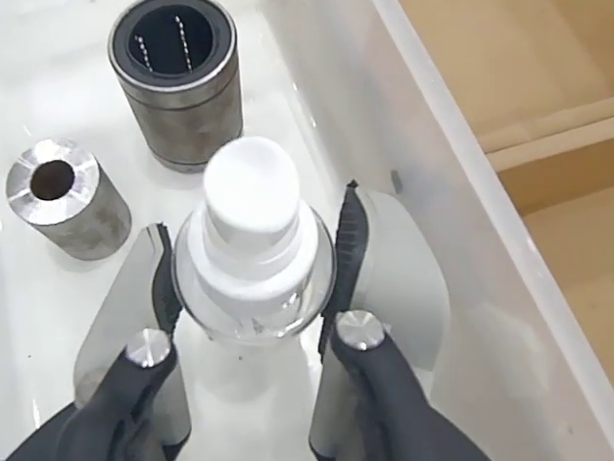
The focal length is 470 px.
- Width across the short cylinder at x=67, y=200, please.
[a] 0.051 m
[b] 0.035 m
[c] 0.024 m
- [b] 0.035 m
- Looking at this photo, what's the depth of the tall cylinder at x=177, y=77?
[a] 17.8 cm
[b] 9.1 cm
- [a] 17.8 cm
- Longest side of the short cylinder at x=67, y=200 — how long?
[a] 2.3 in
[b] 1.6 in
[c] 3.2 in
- [a] 2.3 in
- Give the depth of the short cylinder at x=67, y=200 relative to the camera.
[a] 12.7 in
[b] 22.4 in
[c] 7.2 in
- [c] 7.2 in
